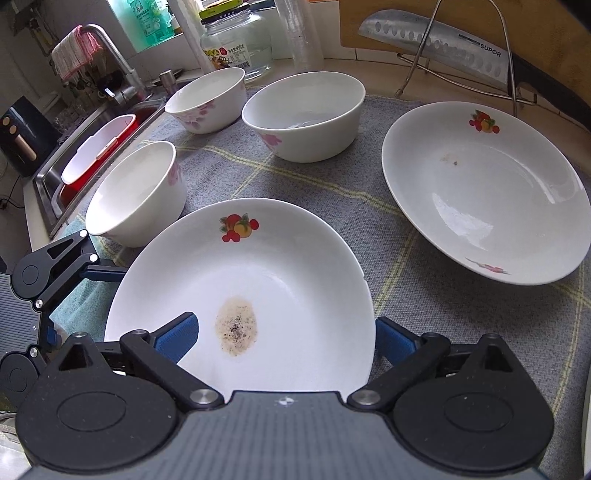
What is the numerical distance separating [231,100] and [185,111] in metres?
0.05

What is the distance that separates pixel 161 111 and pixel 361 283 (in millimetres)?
485

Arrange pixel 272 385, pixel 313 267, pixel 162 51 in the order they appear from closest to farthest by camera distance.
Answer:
pixel 272 385 → pixel 313 267 → pixel 162 51

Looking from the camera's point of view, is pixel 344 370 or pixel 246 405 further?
pixel 344 370

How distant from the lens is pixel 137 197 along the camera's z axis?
0.854ft

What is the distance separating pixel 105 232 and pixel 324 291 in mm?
174

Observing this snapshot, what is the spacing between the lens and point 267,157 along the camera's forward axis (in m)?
0.26

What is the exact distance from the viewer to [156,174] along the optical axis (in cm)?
25.3

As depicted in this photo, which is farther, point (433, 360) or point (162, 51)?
point (162, 51)

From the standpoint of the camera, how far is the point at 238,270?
0.631 ft

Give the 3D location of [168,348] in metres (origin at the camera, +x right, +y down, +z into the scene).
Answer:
(-0.048, 0.039, 0.101)

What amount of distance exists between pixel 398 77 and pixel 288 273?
31.0 cm

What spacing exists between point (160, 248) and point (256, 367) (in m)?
0.11

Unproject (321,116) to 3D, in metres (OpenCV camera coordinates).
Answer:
(0.036, -0.139, 0.254)

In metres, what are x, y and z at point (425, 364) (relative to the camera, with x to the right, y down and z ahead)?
(0.041, 0.033, 0.069)

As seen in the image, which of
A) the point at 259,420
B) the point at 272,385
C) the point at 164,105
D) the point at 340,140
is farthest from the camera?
the point at 164,105

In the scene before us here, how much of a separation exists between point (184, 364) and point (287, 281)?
9.1 centimetres

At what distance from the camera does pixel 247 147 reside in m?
0.28

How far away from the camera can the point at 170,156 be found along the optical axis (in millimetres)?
229

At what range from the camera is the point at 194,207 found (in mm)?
250

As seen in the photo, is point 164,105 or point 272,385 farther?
point 164,105

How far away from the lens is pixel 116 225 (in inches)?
7.21

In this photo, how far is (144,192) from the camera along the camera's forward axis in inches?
10.31
